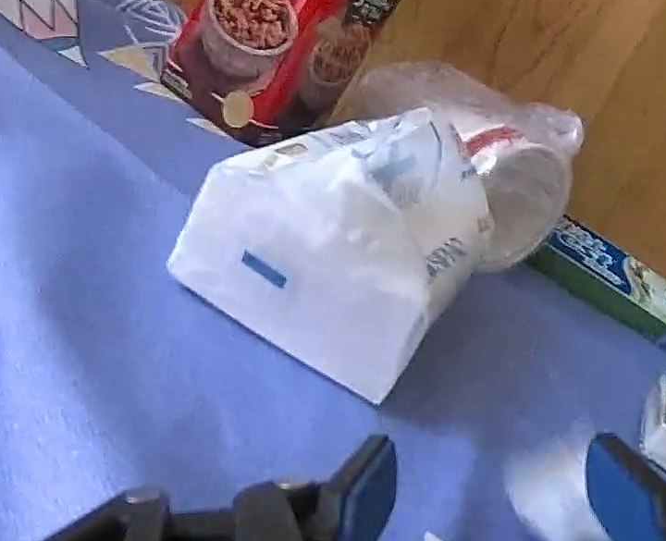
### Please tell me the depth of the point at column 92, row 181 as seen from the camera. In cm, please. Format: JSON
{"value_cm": 25.9}

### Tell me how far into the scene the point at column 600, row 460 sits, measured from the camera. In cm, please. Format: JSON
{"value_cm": 12.0}

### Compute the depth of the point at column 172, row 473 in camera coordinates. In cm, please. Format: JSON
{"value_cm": 16.3}

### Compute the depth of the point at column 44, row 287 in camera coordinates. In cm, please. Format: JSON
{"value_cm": 19.7}

